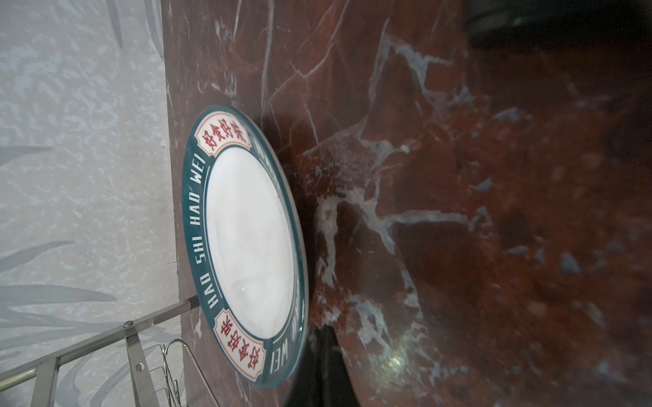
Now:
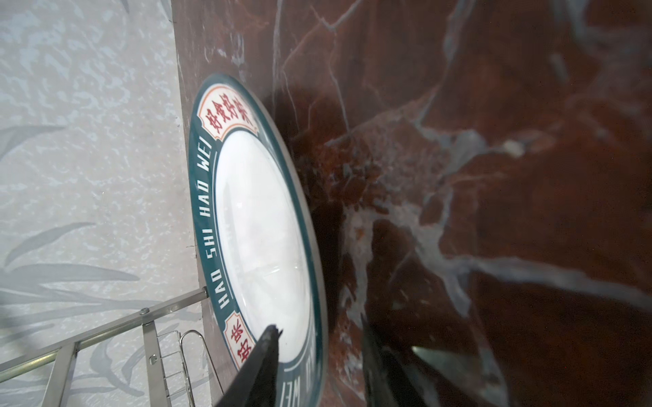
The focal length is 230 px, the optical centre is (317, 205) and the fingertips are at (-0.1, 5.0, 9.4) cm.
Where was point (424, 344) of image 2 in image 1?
[373, 281]
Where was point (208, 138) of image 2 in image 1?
[202, 155]
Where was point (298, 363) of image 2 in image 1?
[285, 329]
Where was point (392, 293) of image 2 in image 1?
[351, 252]
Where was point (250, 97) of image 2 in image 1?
[246, 120]
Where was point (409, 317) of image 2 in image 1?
[362, 266]
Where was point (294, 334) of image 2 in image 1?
[279, 310]
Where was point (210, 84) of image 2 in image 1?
[211, 111]
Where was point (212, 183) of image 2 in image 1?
[203, 194]
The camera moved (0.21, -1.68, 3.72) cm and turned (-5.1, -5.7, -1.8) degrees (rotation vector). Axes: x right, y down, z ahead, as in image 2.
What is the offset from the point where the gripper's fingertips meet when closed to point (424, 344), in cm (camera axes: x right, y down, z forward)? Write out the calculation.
Same point in image 1: (373, 281)
Lens distortion: small
Without the rotation = (373, 281) rotated by (5.1, 5.7, 1.8) degrees = (394, 263)
Parallax in y = 263 - 344 = -81 px
Pixels from centre = 263 - 205 = 58 px
Depth = (focal length * move down - pixels from centre * move ahead) / parallax = (230 * (-1.68) - 58 * 3.72) / (-81) = (-386.4 - 215.76) / (-81) = -602.16 / (-81) = 7.4 cm
Right of the camera ≈ 3.5 cm
Down from the camera ≈ 4.2 cm
Offset = (right, down, depth) - fingertips = (3.5, 4.2, 7.4) - (-0.1, 5.0, 9.4) = (3.6, -0.8, -2.0) cm
Is that point where the fingertips would close? maybe
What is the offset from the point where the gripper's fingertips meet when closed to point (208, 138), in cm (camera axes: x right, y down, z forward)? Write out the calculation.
Same point in image 1: (202, 155)
Lens distortion: small
Without the rotation = (202, 155) rotated by (5.1, 5.7, 1.8) degrees = (229, 133)
Parallax in x = 229 - 208 = 21 px
Pixels from centre = 229 - 317 = -88 px
Depth = (focal length * move right - pixels from centre * move ahead) / parallax = (230 * 0.21 - (-88) * 3.72) / 21 = (48.3 - (-327.36)) / 21 = 375.66 / 21 = 17.9 cm
Right of the camera ≈ -8.5 cm
Down from the camera ≈ -4.9 cm
Offset = (right, down, depth) - fingertips = (-8.5, -4.9, 17.9) - (-0.1, 5.0, 9.4) = (-8.4, -9.9, 8.5) cm
Is that point where the fingertips would close? no
